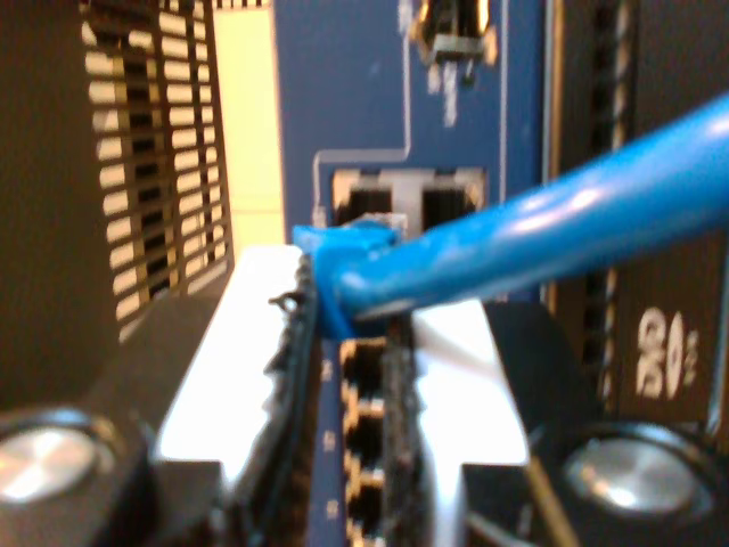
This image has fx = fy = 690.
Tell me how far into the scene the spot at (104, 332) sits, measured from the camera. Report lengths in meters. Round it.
0.35 meters
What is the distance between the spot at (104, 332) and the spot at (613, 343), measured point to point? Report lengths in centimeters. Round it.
30 centimeters
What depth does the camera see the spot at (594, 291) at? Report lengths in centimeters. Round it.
11 centimeters
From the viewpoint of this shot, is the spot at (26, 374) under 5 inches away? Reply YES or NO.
NO
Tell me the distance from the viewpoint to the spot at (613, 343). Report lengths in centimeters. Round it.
11 centimeters
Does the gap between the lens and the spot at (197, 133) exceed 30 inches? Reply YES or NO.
NO
